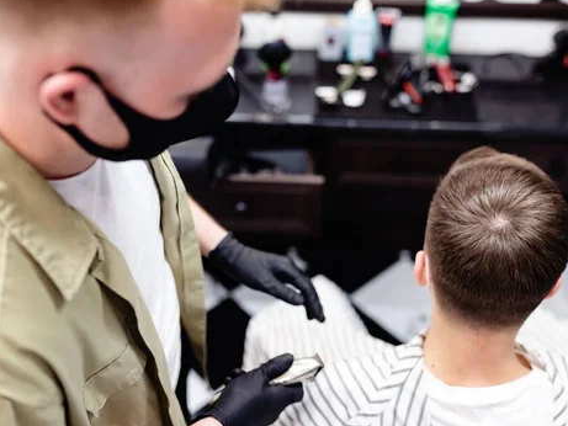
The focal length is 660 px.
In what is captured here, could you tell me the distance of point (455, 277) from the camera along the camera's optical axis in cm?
116

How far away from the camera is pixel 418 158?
227 cm

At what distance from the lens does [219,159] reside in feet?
7.57

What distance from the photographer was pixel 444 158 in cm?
226

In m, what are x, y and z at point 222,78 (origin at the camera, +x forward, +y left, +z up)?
(0.91, 0.08, 0.19)

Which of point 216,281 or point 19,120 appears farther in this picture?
point 216,281

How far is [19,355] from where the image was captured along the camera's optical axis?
2.71 ft

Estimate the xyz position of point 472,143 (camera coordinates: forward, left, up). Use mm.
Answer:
(2210, -640, 236)

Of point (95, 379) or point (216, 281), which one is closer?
point (95, 379)

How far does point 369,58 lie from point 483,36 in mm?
462

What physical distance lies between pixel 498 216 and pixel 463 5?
150 cm

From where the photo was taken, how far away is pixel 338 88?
92.0 inches

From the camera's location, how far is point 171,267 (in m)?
1.38

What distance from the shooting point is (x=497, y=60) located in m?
2.50

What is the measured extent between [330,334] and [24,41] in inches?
45.7

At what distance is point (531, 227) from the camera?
112cm

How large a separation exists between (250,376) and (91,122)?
73 cm

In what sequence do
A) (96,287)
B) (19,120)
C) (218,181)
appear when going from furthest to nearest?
(218,181) > (96,287) > (19,120)

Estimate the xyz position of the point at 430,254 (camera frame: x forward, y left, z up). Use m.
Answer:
(1.21, -0.27, -0.08)

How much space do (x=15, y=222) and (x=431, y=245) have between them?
70 centimetres

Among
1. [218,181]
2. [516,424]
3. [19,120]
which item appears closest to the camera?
[19,120]

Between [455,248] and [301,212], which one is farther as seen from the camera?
[301,212]

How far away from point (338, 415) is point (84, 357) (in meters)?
0.58
